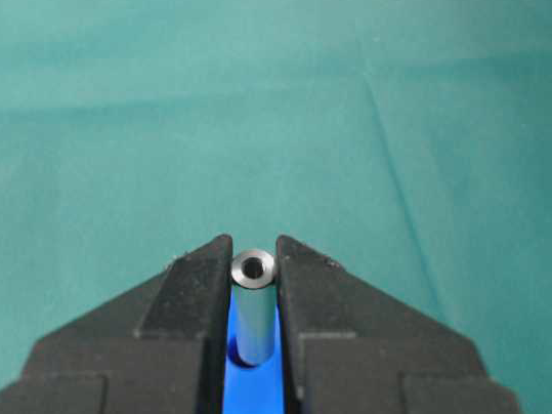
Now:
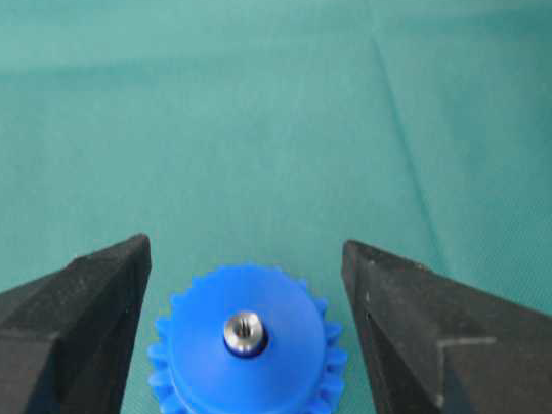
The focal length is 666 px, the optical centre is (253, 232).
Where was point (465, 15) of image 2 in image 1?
[450, 60]
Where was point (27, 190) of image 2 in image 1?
[43, 218]
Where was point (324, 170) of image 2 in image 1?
[320, 201]
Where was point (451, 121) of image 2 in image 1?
[438, 156]
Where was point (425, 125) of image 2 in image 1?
[414, 160]
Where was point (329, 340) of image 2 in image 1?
hidden
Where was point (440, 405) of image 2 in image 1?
on the gripper
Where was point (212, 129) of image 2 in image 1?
[216, 163]
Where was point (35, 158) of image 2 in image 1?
[51, 189]
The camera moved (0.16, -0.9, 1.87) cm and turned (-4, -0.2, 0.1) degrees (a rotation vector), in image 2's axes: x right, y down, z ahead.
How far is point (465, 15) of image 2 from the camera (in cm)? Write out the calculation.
Match in image 1: (450, 60)
Lens distortion: small
Without the rotation = (450, 60) rotated by (4, 0.2, -0.1) degrees = (456, 9)
Shift in x = 456 − 465 = -9 px, too small to triangulate
Depth by eye ≈ 32.3 cm
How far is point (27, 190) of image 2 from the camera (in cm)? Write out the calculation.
Match in image 1: (43, 218)
Lens distortion: small
Without the rotation = (43, 218) rotated by (4, 0.2, -0.1) degrees = (45, 172)
Shift in x = 45 − 27 = 18 px
Pixels from centre = 45 − 253 = -208 px
Depth = (focal length × move right − pixels from centre × move ahead) ÷ shift = (666 × 0.16 − (-208) × 1.87) ÷ 18 = (106.56 − (-388.96)) ÷ 18 = 495.52 ÷ 18 = 27.5 cm
